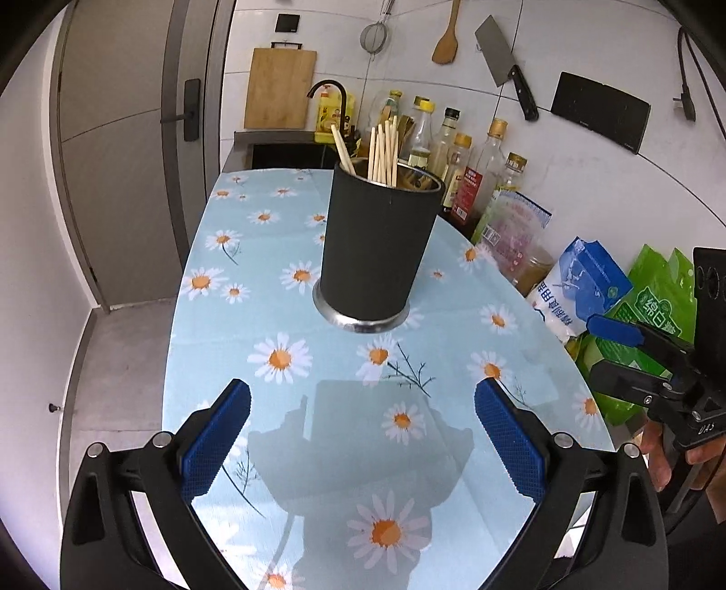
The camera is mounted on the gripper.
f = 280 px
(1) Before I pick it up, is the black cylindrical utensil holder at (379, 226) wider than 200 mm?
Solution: No.
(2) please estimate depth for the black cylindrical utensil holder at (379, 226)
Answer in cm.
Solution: 23.0
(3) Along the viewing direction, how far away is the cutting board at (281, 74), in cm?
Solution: 78.5
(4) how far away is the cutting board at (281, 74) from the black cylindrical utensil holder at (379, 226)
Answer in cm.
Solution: 105.6
